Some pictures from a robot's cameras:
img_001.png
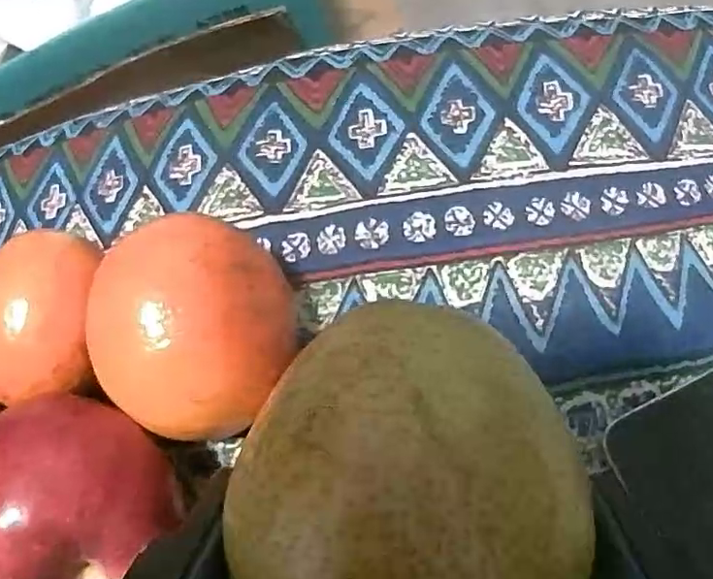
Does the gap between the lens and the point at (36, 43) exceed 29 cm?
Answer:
Yes.
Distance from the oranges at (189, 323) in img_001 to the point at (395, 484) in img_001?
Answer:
8.7 cm.
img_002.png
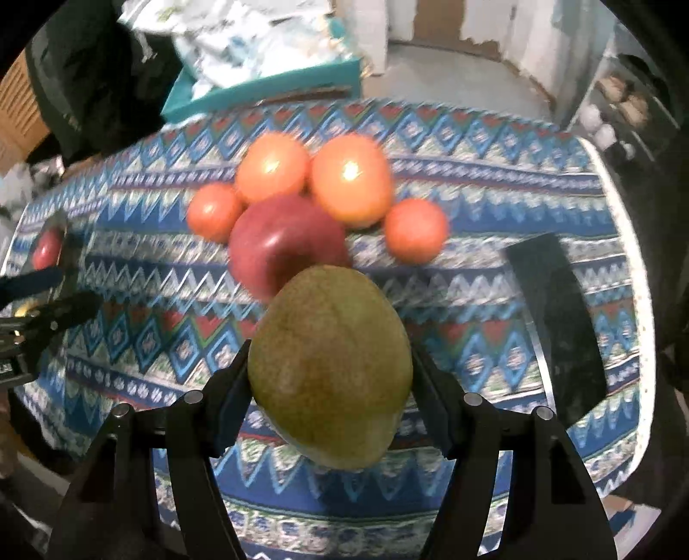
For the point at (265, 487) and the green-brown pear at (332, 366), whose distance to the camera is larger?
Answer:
The point at (265, 487).
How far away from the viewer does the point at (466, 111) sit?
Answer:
21.2 cm.
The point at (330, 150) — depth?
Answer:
16.0 cm.
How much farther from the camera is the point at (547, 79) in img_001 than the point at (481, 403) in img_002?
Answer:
14.1 cm.
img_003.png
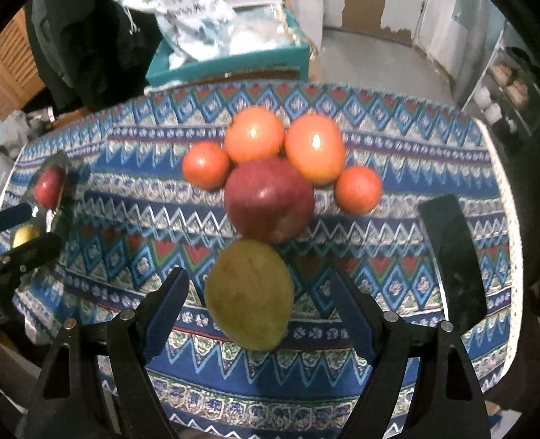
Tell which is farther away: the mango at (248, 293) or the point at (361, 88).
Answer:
The point at (361, 88).
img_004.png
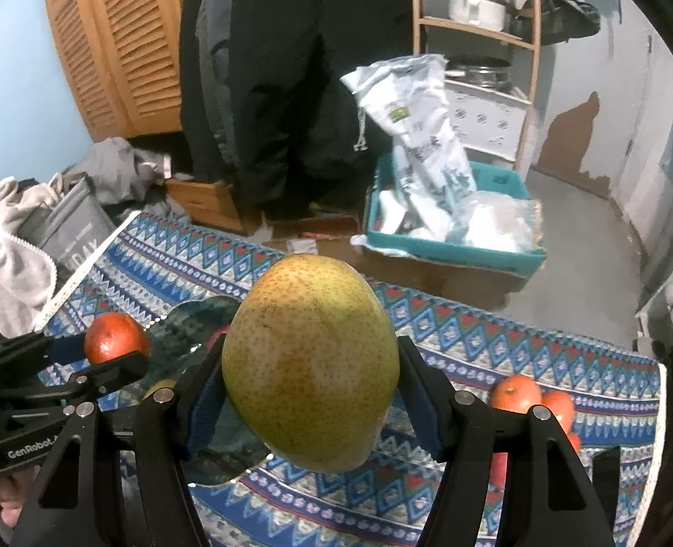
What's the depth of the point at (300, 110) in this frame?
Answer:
51.1 cm.
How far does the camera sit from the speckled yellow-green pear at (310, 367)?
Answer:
7.9 cm.
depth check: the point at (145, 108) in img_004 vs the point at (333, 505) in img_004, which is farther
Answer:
The point at (145, 108) in img_004.
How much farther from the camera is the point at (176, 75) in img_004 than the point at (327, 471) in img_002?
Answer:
39.1 cm.
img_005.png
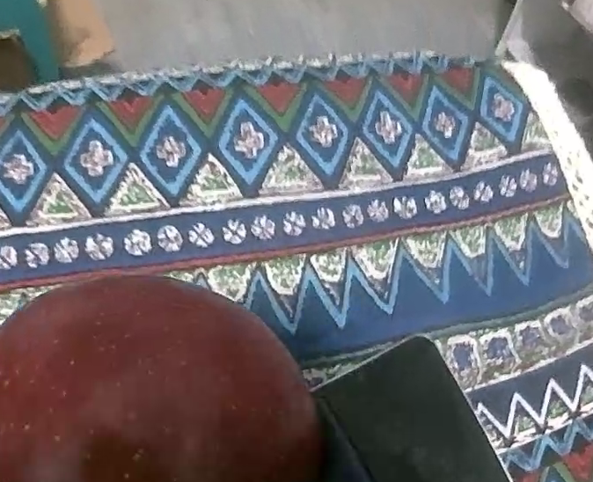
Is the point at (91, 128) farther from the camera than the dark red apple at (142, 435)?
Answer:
Yes.
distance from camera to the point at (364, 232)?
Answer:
25.3 cm.
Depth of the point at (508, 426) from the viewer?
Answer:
21.3 cm.
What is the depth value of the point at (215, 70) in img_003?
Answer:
35.4 cm.
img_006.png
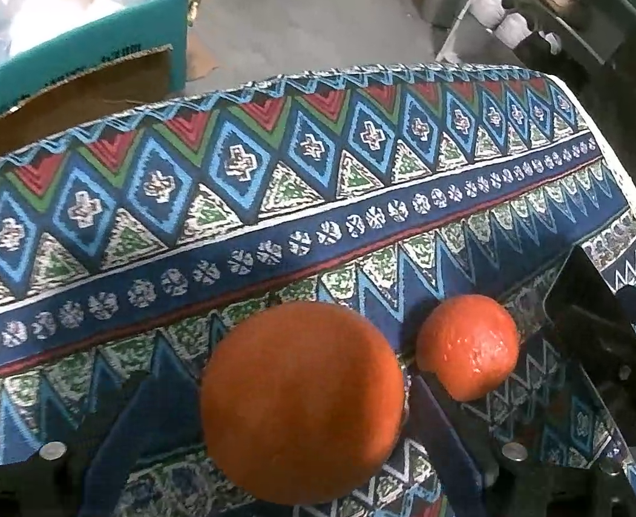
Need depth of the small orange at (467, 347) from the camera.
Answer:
13.1 cm.
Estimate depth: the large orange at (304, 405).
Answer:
8.2 cm.
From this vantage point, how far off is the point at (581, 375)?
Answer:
18.7 cm.
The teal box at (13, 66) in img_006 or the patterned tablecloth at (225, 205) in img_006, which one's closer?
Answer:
The patterned tablecloth.
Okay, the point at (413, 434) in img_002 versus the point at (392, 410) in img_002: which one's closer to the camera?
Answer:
The point at (392, 410) in img_002.
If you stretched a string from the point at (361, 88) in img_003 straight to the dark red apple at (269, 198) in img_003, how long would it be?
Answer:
21.8 cm.
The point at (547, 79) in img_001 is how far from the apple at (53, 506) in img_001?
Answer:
21.5 cm.
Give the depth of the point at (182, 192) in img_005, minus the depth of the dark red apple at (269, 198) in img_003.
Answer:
9.0 cm.
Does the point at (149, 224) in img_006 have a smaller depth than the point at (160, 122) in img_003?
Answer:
Yes.
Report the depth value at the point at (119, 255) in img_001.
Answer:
16.2 cm.
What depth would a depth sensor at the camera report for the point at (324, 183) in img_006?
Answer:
17.2 cm.
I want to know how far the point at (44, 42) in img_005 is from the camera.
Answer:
40.5 cm.
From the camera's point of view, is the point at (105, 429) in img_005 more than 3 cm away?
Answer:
Yes.
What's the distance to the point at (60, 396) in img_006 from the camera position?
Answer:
11.1 cm.
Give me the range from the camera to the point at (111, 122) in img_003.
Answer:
26.8 cm.
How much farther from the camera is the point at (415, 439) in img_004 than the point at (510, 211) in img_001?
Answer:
6.5 cm.
